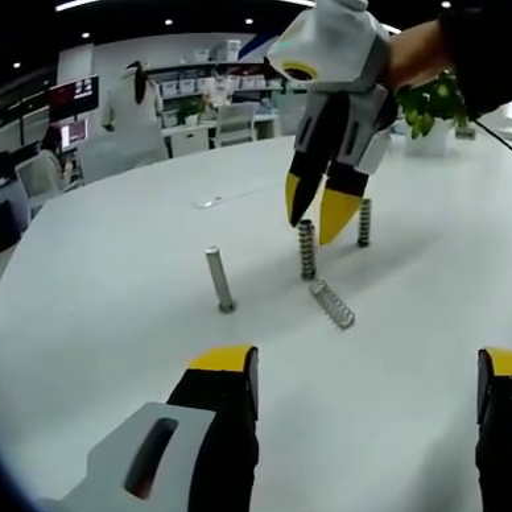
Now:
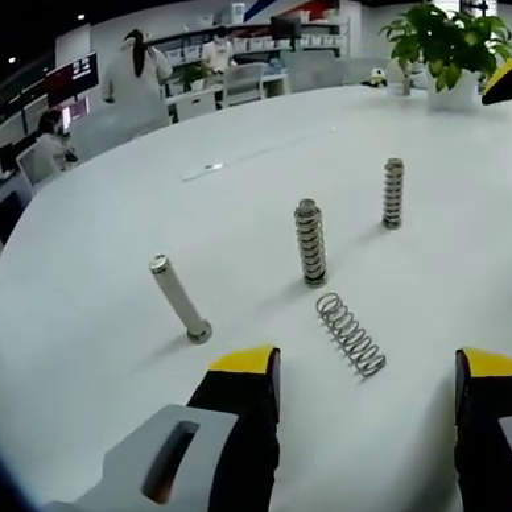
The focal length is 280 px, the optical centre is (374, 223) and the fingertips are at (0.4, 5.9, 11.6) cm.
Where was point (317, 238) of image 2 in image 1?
[312, 246]
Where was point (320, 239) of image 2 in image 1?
[313, 247]
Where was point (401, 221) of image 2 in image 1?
[370, 241]
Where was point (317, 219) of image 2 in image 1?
[312, 233]
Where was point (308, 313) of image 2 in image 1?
[304, 295]
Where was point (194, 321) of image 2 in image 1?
[226, 296]
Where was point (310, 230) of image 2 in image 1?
[308, 239]
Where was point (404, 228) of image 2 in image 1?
[375, 247]
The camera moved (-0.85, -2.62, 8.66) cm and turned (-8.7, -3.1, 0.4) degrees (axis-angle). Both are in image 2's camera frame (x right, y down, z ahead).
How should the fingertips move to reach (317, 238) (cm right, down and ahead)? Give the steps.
Same point in image 1: (312, 246)
Lens distortion: small
Corrected for the turn = (312, 246) rotated by (8.7, 3.1, -0.4) degrees = (328, 204)
Parallax in y = 204 − 238 = -34 px
Pixels from centre = 204 − 223 = -19 px
Depth = (focal length × move down − pixels from centre × move ahead) / parallax = (280 × (-2.62) − (-19) × 8.66) / (-34) = (-733.6 − (-164.54)) / (-34) = -569.06 / (-34) = 16.7 cm
Right of the camera = (x − centre x) × depth / focal length = (317 − 374) × 16.7 / 280 = -3.4 cm
Down from the camera = (y − centre y) × depth / focal length = (238 − 223) × 16.7 / 280 = 0.9 cm
Offset = (right, down, depth) − fingertips = (-3.4, 0.9, 16.7) − (0.4, 5.9, 11.6) = (-3.8, -5.0, 5.1) cm
Between the fingers? no
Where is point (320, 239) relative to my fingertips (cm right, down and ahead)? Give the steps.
Same point in image 1: (313, 247)
Lens distortion: small
Corrected for the turn = (313, 247) rotated by (8.7, 3.1, -0.4) degrees = (329, 205)
Parallax in y = 205 − 239 = -34 px
Pixels from centre = 205 − 223 = -18 px
Depth = (focal length × move down − pixels from centre × move ahead) / parallax = (280 × (-2.62) − (-18) × 8.66) / (-34) = (-733.6 − (-155.88)) / (-34) = -577.72 / (-34) = 17.0 cm
Right of the camera = (x − centre x) × depth / focal length = (320 − 374) × 17.0 / 280 = -3.3 cm
Down from the camera = (y − centre y) × depth / focal length = (239 − 223) × 17.0 / 280 = 1.0 cm
Offset = (right, down, depth) − fingertips = (-3.3, 1.0, 17.0) − (0.4, 5.9, 11.6) = (-3.7, -4.9, 5.4) cm
Between the fingers? no
